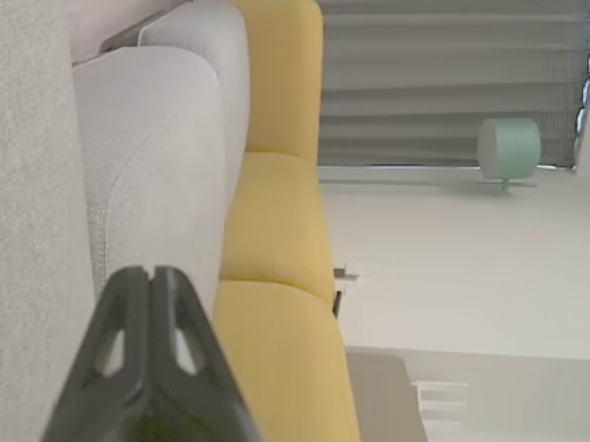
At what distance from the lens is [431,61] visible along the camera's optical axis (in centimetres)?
373.2

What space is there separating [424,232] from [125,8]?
1.615m

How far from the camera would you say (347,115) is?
3814mm

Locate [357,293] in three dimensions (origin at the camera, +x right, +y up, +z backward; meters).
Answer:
(0.206, -0.254, -2.462)

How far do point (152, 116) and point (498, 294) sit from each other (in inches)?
74.57

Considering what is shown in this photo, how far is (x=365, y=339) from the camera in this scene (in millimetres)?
2166

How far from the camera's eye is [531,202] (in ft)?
11.460

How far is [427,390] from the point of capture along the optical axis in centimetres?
206.1

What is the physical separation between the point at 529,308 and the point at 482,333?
10.83 inches

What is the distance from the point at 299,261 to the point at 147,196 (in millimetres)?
1229

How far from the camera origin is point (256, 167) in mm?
2664

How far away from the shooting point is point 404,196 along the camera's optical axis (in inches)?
135.77

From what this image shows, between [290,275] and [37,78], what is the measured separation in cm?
156.5

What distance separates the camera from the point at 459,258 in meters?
2.798

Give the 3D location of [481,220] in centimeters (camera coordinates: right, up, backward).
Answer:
(79.4, 0.2, -320.2)

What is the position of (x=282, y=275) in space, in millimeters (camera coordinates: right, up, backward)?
(-38, -146, -1843)

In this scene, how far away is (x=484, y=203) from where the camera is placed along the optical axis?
3.423 meters

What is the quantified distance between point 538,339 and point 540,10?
206.6 cm
